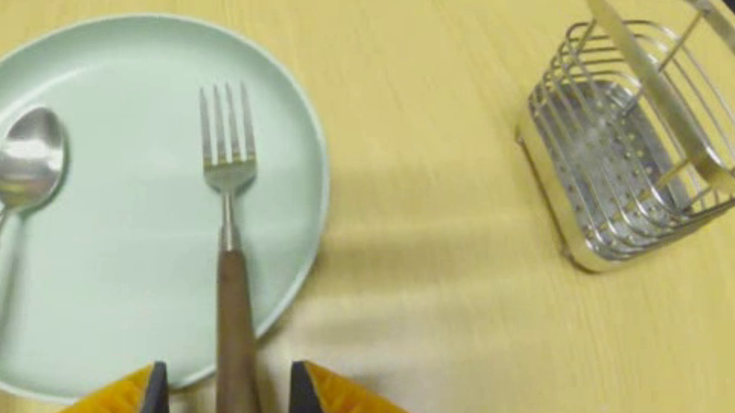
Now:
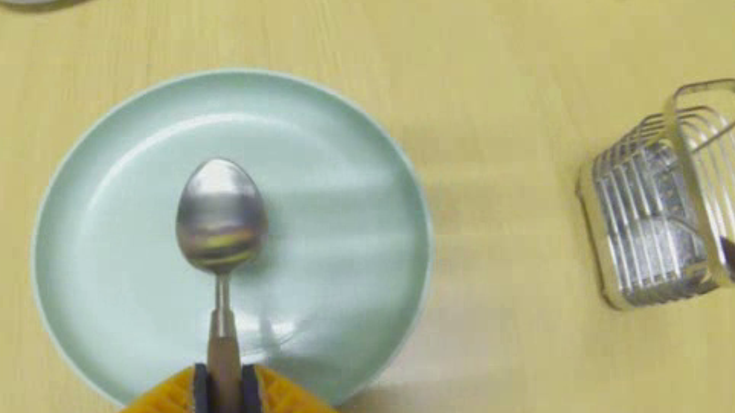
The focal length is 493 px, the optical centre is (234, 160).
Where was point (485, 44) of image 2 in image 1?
[404, 2]
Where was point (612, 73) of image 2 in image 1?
[550, 27]
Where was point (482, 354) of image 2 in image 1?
[414, 325]
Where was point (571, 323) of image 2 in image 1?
[529, 288]
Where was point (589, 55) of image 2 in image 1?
[522, 11]
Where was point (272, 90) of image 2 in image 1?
[164, 37]
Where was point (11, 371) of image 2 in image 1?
out of view
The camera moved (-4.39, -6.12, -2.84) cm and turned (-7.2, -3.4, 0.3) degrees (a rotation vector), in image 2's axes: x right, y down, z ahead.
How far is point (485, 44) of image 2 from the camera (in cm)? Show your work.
Match in image 1: (404, 2)
Lens distortion: too large to triangulate
Depth ≈ 28.7 cm
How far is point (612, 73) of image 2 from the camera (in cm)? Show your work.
Match in image 1: (550, 27)
Lens distortion: too large to triangulate
Depth ≈ 25.9 cm
